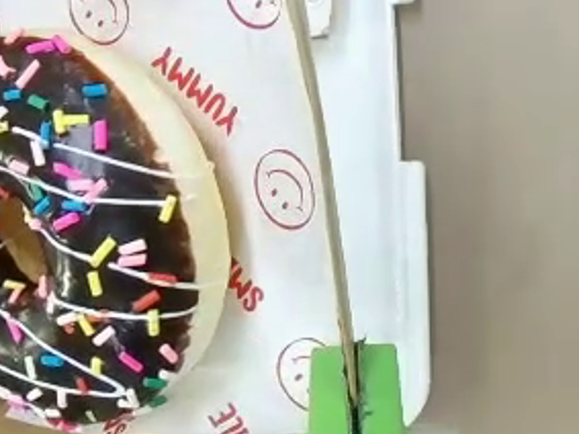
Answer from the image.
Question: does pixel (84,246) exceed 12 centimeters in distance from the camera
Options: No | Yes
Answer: Yes

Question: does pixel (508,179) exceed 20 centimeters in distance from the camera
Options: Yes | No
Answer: Yes

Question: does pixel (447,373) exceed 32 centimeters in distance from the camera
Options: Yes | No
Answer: Yes

